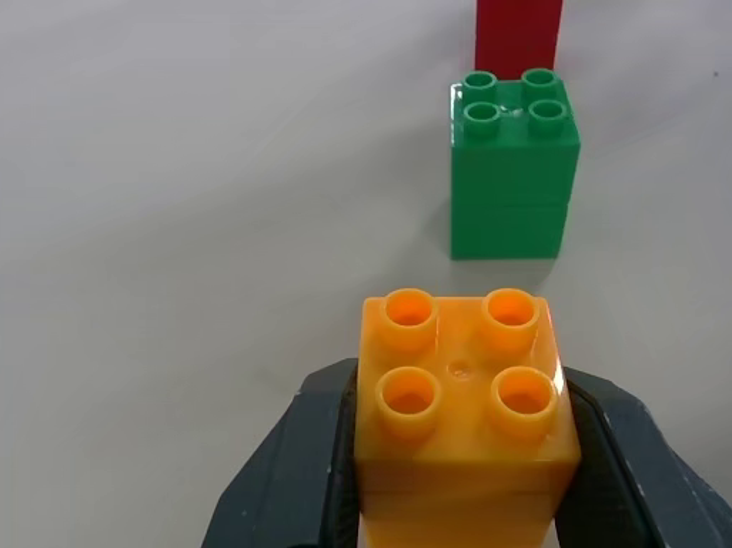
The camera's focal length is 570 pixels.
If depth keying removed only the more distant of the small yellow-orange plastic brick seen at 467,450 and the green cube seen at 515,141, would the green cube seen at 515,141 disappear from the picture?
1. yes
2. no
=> 1
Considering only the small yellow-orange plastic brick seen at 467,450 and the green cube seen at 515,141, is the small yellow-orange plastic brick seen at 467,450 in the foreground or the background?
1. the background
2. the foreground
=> 2
